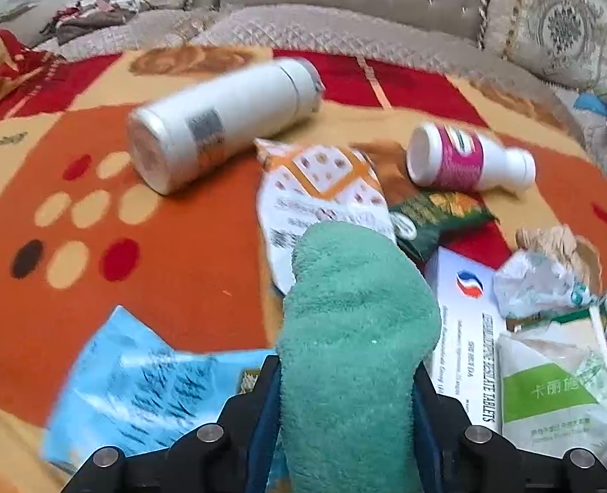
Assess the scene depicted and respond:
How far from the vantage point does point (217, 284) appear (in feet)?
0.643

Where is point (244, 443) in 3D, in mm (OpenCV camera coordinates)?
(-15, 45, 73)

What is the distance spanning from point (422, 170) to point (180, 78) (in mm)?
317

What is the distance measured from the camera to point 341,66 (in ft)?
1.463

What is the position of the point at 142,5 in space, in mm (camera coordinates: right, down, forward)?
(-696, -1011, 1129)

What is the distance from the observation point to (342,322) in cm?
11.1

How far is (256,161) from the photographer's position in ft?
0.900

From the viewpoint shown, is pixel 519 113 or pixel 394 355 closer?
pixel 394 355

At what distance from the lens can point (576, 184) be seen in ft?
1.052

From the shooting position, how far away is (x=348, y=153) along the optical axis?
0.224 meters

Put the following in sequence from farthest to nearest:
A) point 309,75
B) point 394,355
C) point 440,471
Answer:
point 309,75, point 394,355, point 440,471

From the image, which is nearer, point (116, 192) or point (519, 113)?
point (116, 192)

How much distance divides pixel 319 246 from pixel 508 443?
0.094m

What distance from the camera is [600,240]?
257 millimetres

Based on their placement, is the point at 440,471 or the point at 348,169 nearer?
the point at 440,471

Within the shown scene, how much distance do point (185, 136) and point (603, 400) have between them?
26.1 centimetres

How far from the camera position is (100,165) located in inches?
10.47

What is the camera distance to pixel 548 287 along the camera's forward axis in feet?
0.504

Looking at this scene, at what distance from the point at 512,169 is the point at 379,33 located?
99.1cm

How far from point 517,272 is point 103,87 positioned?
48.7cm

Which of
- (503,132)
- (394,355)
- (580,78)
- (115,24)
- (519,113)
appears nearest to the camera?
(394,355)

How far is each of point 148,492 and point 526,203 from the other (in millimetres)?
333

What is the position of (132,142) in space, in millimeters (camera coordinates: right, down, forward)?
(-122, -75, 227)
